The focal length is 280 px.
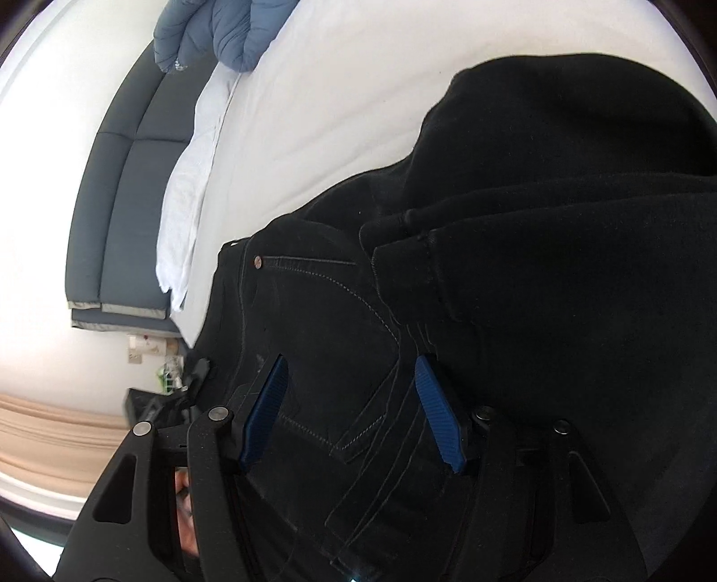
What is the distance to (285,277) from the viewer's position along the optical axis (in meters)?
0.201

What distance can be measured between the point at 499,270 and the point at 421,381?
0.054m

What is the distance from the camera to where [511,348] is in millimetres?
82

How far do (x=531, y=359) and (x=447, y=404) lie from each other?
0.103ft

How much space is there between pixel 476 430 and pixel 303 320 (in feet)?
0.459

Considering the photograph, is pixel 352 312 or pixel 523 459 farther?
pixel 352 312

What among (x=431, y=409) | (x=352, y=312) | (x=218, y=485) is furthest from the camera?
(x=352, y=312)

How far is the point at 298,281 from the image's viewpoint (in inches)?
7.49

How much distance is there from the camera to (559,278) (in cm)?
6.4

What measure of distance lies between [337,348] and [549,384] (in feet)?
0.395

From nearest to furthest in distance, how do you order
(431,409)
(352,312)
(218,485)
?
(218,485), (431,409), (352,312)

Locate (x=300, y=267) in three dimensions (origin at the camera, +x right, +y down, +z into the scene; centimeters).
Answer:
(-3.9, -1.8, 18.9)

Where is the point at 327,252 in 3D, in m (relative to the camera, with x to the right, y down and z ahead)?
(-0.019, -0.025, 0.170)

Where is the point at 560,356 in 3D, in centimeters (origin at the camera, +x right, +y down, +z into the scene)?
(6.3, 1.9, 6.8)

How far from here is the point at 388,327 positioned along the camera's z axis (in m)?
0.143

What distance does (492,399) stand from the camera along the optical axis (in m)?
0.085

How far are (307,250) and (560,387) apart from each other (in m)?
0.162

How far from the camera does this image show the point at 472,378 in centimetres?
9.2

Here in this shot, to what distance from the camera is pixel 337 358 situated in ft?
0.540

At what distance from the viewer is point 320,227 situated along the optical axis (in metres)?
0.169

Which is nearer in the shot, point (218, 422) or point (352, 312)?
point (218, 422)

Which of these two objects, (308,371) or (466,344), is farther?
(308,371)
